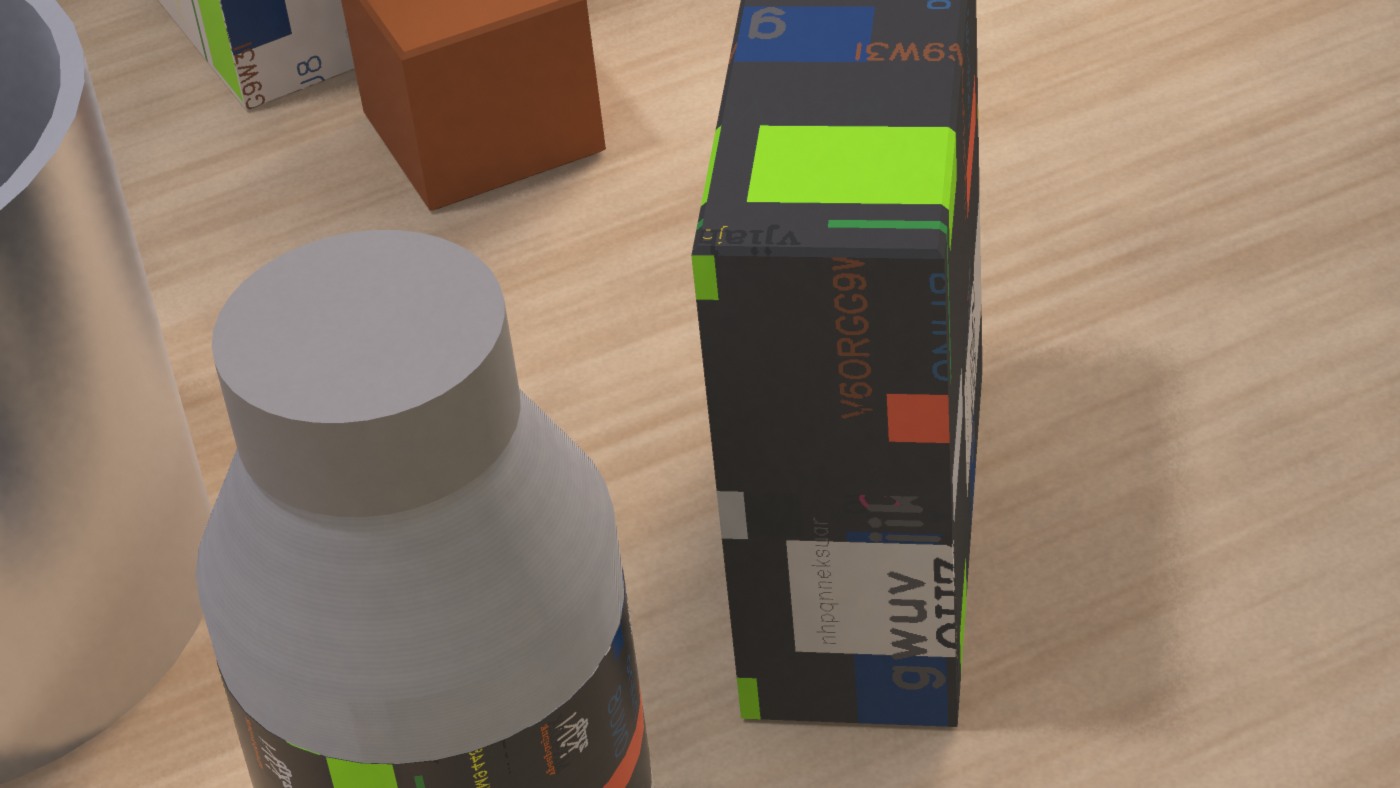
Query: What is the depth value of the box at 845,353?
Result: 0.326 meters.
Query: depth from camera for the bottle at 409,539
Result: 0.281 meters.
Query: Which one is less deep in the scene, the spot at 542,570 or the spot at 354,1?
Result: The spot at 542,570.
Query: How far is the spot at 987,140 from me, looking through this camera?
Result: 0.464 meters.
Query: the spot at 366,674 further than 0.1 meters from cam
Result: Yes.
